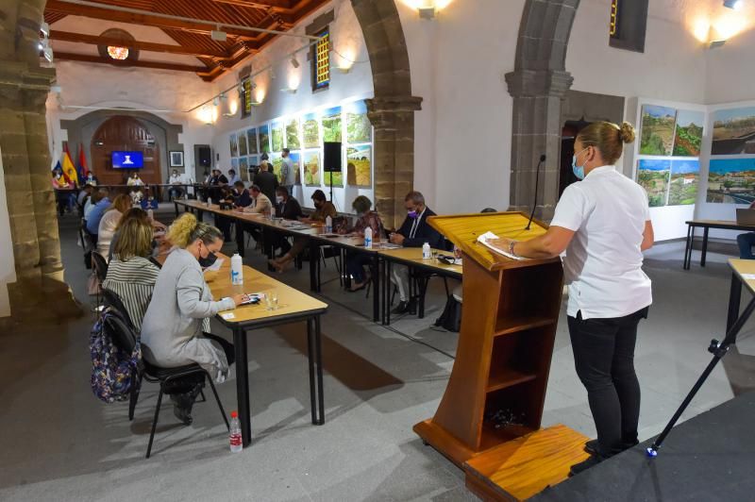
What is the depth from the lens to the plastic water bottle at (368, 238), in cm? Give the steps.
Edges: (368, 226), (368, 248)
Real size across the view ≈ 23.3 cm
Apparent size = 248 − 226 = 22 px
Focal length ≈ 500 px
Depth = focal length × real size ÷ apparent size = 500 × 23.3 ÷ 22 = 529.5 cm
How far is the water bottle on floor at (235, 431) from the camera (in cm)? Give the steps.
Edges: (232, 411), (237, 452)
Real size across the view ≈ 23.7 cm
Apparent size = √((237 − 232)² + (452 − 411)²) = 41 px
Depth = focal length × real size ÷ apparent size = 500 × 23.7 ÷ 41 = 289.0 cm
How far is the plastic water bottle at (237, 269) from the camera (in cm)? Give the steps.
Edges: (235, 253), (238, 285)
Real size across the view ≈ 24.1 cm
Apparent size = √((238 − 235)² + (285 − 253)²) = 32 px
Depth = focal length × real size ÷ apparent size = 500 × 24.1 ÷ 32 = 376.6 cm
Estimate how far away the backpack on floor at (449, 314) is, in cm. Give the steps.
Edges: (460, 300), (443, 329)
Real size across the view ≈ 33.4 cm
Apparent size = √((460 − 443)² + (329 − 300)²) = 34 px
Depth = focal length × real size ÷ apparent size = 500 × 33.4 ÷ 34 = 491.2 cm
